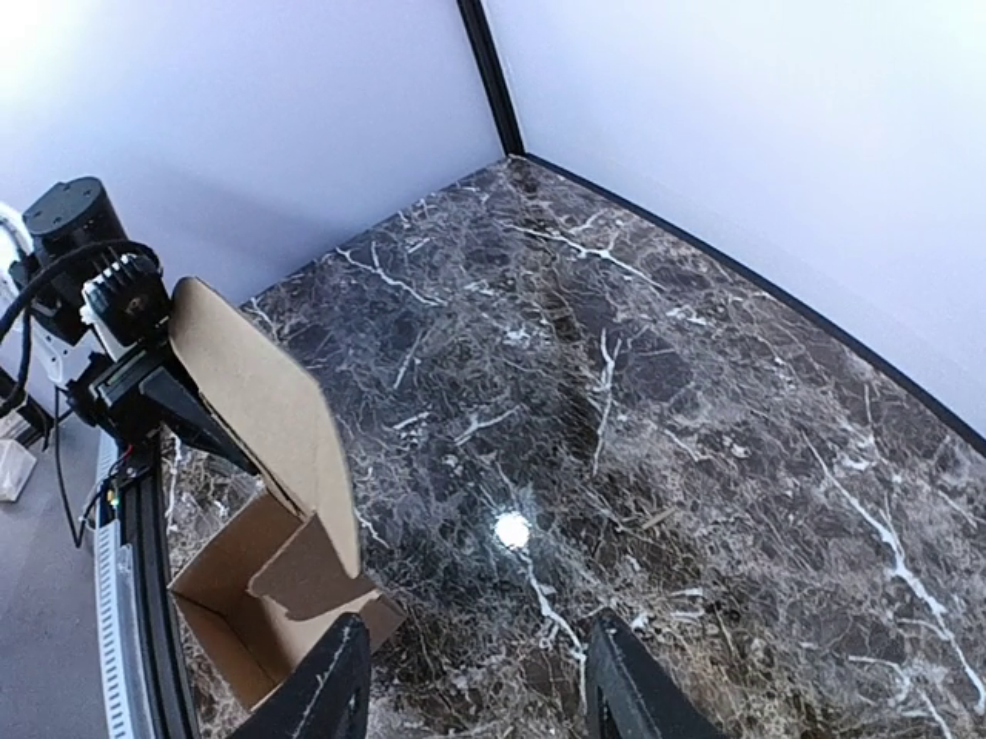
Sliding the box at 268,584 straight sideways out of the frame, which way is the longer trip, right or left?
right

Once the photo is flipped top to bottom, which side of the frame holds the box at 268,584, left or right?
left

